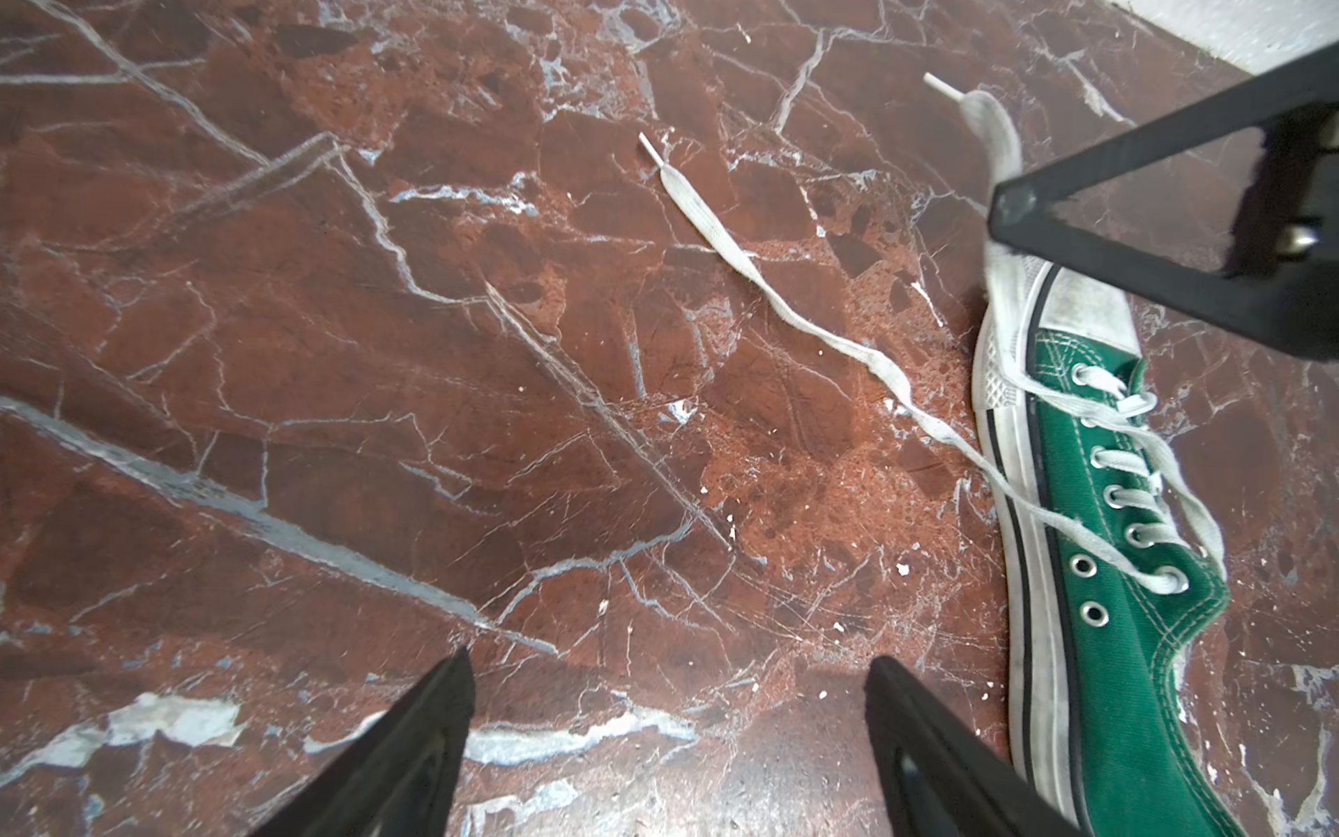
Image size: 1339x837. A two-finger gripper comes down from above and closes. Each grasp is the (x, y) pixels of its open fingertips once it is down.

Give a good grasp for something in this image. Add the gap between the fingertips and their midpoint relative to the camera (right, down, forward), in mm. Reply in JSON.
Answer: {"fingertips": [[653, 212], [704, 169]], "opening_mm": 37, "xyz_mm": [6, -100, 222]}

